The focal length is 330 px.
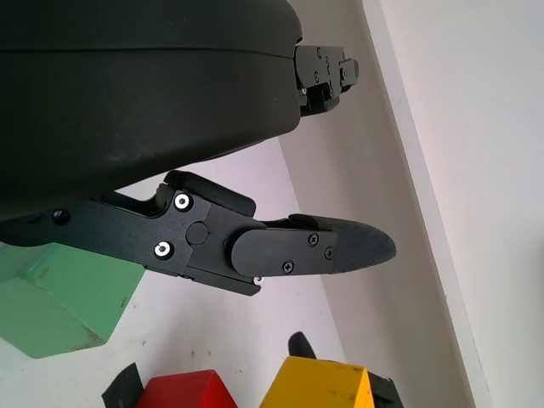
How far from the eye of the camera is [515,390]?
0.650 meters

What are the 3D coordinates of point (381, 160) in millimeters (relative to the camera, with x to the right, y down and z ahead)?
(200, -74, 606)

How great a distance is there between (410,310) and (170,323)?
0.560 metres

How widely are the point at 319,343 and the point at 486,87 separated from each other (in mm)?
508

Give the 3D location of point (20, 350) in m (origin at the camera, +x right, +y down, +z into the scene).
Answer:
(-0.112, 0.067, 0.148)

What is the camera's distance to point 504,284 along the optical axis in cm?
60.2

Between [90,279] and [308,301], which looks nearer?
[90,279]

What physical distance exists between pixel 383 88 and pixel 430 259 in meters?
0.327

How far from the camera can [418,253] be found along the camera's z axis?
0.629 m

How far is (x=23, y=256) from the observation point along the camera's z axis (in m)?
0.121

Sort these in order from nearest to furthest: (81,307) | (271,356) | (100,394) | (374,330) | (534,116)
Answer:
(81,307), (100,394), (271,356), (534,116), (374,330)

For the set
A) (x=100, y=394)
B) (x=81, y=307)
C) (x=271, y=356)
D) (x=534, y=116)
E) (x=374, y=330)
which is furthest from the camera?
(x=374, y=330)

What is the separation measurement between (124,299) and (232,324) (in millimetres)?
203

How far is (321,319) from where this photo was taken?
2.103ft

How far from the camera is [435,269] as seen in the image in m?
0.627

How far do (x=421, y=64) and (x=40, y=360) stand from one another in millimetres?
611

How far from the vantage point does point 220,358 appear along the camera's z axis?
11.66 inches

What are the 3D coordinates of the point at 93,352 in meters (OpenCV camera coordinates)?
(-0.099, 0.084, 0.183)

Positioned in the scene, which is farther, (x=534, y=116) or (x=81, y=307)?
(x=534, y=116)

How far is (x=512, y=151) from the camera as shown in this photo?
545 millimetres

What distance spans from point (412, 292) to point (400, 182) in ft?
0.734

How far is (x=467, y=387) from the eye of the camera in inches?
26.52

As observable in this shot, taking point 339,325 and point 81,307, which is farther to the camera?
point 339,325
